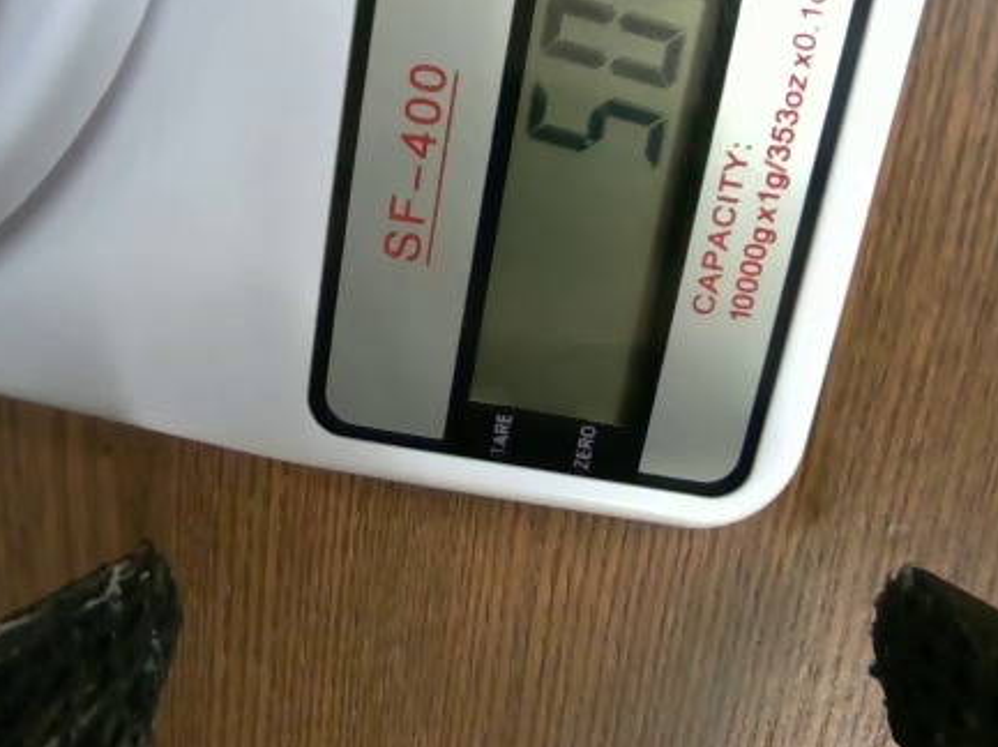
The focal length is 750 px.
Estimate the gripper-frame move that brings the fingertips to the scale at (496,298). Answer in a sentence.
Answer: Relative to the gripper's fingertips, the scale at (496,298) is positioned 0.004 m to the left, 0.037 m up and 0.012 m forward.
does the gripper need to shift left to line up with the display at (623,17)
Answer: nope
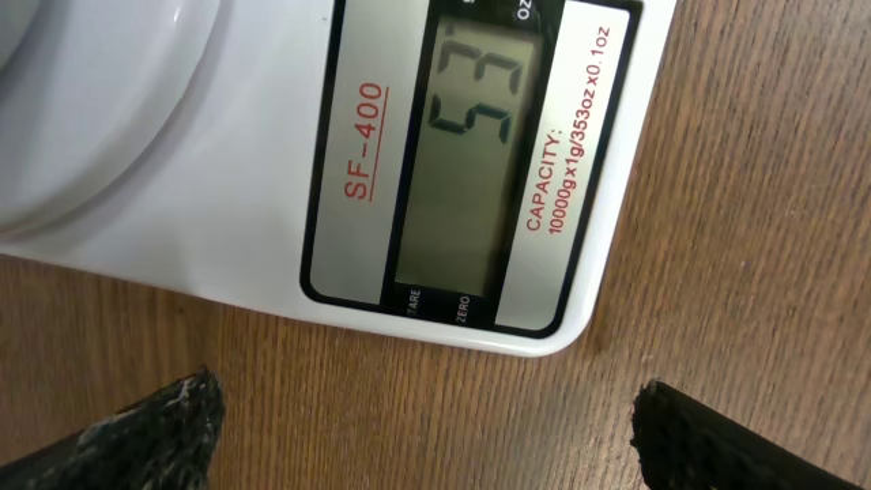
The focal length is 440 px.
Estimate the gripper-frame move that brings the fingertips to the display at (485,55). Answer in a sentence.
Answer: Relative to the gripper's fingertips, the display at (485,55) is positioned 0.010 m to the right, 0.068 m up and 0.020 m forward.
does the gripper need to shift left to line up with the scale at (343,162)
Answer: yep
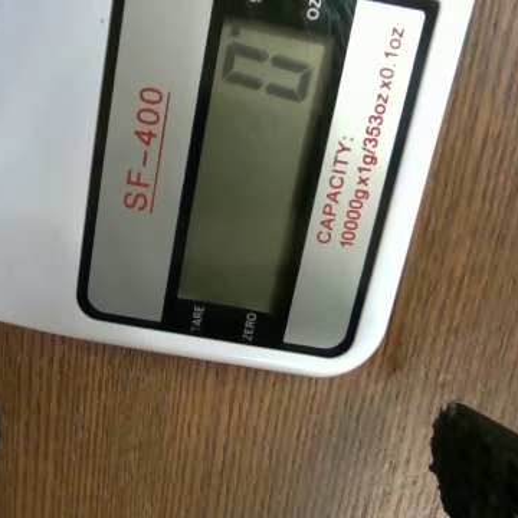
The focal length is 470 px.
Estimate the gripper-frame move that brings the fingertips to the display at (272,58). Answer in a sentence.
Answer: Relative to the gripper's fingertips, the display at (272,58) is positioned 0.010 m to the right, 0.068 m up and 0.020 m forward.
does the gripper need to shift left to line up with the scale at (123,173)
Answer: yep
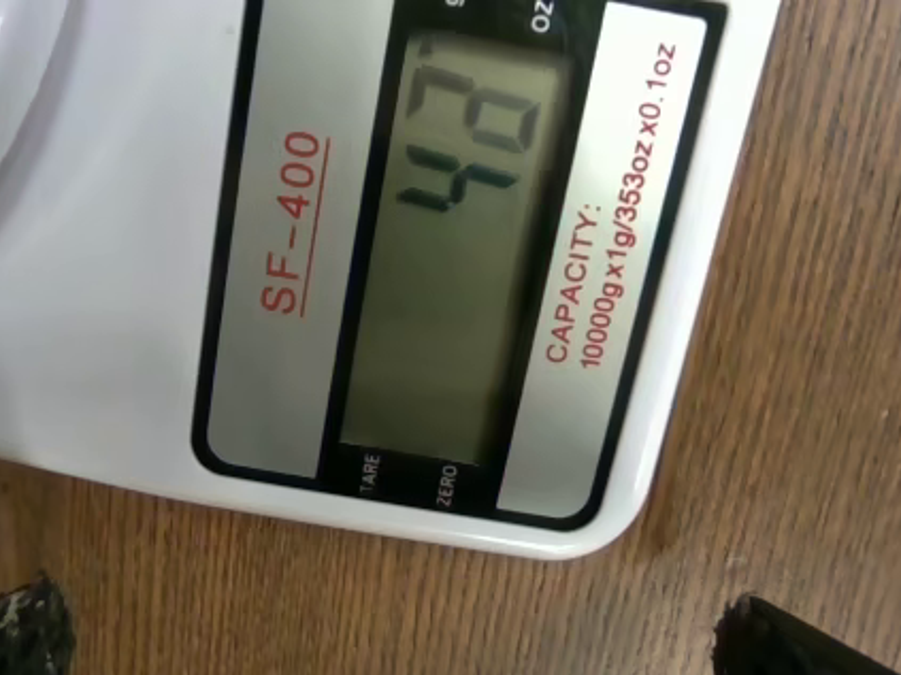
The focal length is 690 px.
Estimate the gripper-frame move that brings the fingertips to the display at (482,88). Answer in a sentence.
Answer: Relative to the gripper's fingertips, the display at (482,88) is positioned 0.010 m to the right, 0.068 m up and 0.020 m forward.
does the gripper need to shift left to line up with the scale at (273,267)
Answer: yep
